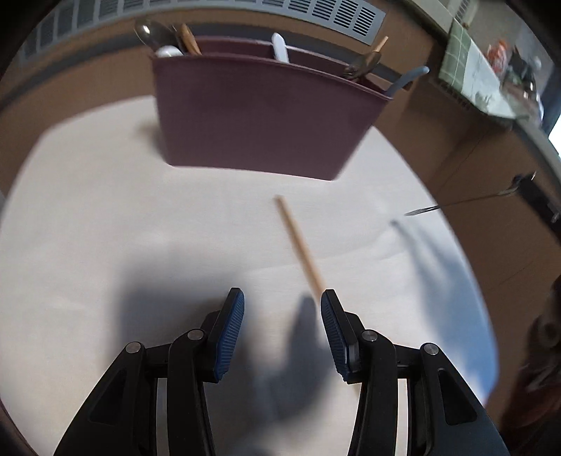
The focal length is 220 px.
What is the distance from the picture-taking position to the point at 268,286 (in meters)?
0.138

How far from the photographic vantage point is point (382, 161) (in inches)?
10.52

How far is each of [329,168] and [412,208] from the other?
0.124m

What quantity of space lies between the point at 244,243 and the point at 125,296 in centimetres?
9.1

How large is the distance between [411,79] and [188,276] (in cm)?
21.7

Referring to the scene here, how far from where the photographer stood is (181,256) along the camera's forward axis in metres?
0.133

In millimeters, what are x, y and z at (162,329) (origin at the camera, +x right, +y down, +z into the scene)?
(-71, 55, 106)

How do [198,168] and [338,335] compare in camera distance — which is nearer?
[338,335]

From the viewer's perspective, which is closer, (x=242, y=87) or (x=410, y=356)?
(x=410, y=356)

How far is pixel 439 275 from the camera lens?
186 millimetres

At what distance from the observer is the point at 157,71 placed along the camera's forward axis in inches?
3.63

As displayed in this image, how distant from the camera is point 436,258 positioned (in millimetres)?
198

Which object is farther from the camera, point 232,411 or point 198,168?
point 198,168

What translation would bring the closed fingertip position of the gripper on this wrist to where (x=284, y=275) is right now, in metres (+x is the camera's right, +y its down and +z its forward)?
(0.002, -0.009, 0.015)

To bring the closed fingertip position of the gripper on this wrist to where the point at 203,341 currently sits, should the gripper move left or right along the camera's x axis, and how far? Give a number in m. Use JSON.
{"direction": "left", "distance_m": 0.029}

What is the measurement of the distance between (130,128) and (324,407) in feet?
1.056

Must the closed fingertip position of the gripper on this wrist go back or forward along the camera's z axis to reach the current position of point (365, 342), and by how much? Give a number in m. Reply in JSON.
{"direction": "back", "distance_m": 0.059}

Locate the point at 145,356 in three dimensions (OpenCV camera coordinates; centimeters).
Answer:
(-5.3, 4.6, 6.2)

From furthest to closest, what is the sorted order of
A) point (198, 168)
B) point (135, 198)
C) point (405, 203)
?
1. point (405, 203)
2. point (198, 168)
3. point (135, 198)

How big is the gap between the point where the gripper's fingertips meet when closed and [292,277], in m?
0.018

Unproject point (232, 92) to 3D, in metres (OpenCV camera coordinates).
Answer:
(-0.033, -0.097, 0.119)

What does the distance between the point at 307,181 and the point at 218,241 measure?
0.103 metres

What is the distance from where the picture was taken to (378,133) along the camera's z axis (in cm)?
32.4

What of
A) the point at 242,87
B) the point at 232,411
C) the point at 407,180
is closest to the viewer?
the point at 232,411

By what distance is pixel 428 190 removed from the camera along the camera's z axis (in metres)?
0.708

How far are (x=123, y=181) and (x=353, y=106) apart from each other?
0.200m

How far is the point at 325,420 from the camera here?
0.097 m
